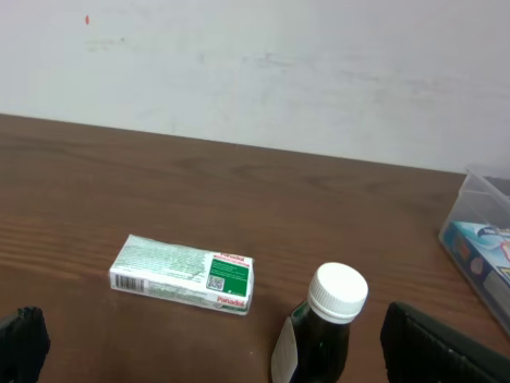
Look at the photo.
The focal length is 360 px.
I need the width of the green-and-white box. In inches, please.
=> Approx. 1.9 inches.
Please estimate the real-world length of the green-and-white box, taking its longest visible dimension. In inches, please.
=> Approx. 4.8 inches.
Could you work out the distance between the white cap at (x=338, y=292) and the green-and-white box at (x=178, y=273) in inches?
=> Approx. 5.8 inches.
Can you tell how far the green-and-white box is from the camera in inches?
=> Approx. 12.0 inches.
